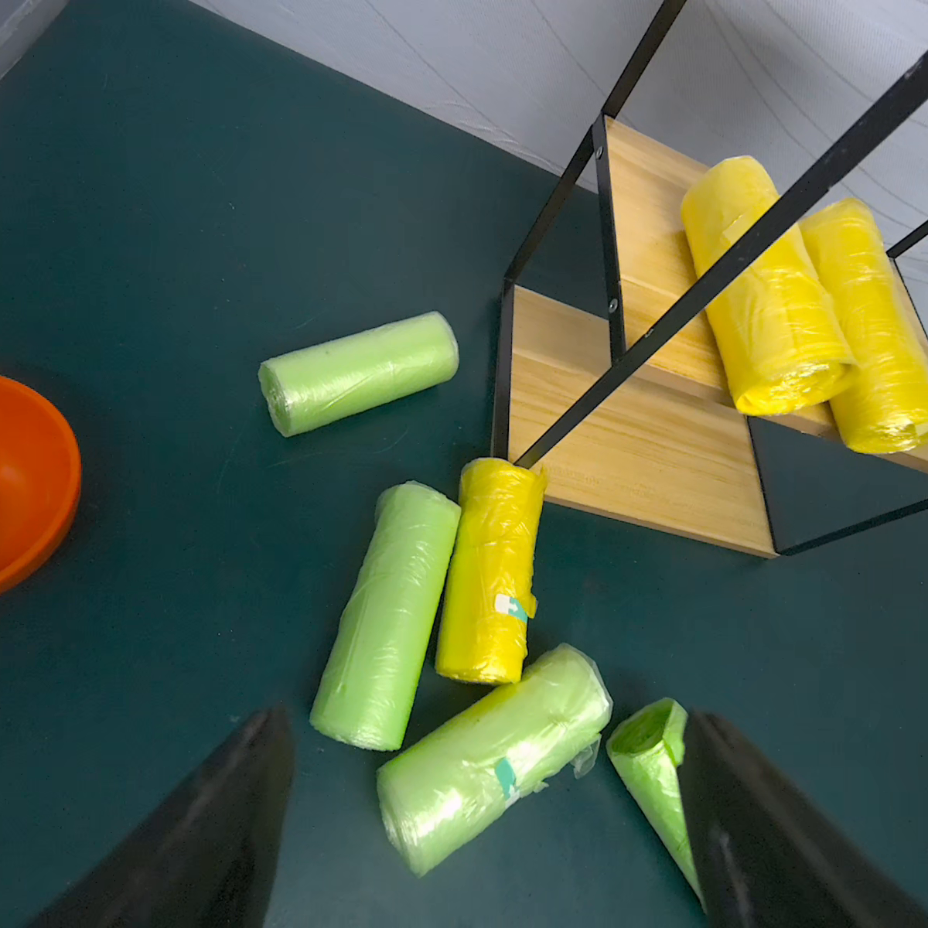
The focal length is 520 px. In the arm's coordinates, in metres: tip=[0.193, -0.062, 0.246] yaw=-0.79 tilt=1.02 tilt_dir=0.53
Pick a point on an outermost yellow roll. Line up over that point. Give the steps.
Outermost yellow roll: pixel (892, 414)
Spot straight below the gripper: (331, 751)
Gap right in the picture ≈ 0.231 m
Gap up in the picture ≈ 0.140 m
Picture right, in the arm's axes = (cos(yaw), sin(yaw)) = (cos(-0.79), sin(-0.79)) = (0.704, -0.710)
Picture up, in the arm's axes = (-sin(yaw), cos(yaw)) = (0.710, 0.704)
Move = gap right · picture right + gap up · picture up = 0.231 · (0.704, -0.710) + 0.140 · (0.710, 0.704) = (0.262, -0.065) m
Target = tip + move = (0.193, -0.062) + (0.262, -0.065) = (0.455, -0.127) m
Length of the move = √(0.262² + (-0.065)²) = 0.270 m
Lined up before the move (within 0.02 m)? 0.270 ≥ 0.02, so no
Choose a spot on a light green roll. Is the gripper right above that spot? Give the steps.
Light green roll: pixel (489, 759)
Spot straight below the gripper: (331, 751)
Gap right in the picture ≈ 0.078 m
Gap up in the picture ≈ -0.004 m
Picture right, in the arm's axes = (cos(yaw), sin(yaw)) = (cos(-0.79), sin(-0.79)) = (0.704, -0.710)
Picture up, in the arm's axes = (-sin(yaw), cos(yaw)) = (0.710, 0.704)
Move = gap right · picture right + gap up · picture up = 0.078 · (0.704, -0.710) + (-0.004) · (0.710, 0.704) = (0.052, -0.058) m
Target = tip + move = (0.193, -0.062) + (0.052, -0.058) = (0.245, -0.120) m
Length of the move = √(0.052² + (-0.058)²) = 0.078 m
Lined up (within 0.02 m)? 0.078 ≥ 0.02, so no
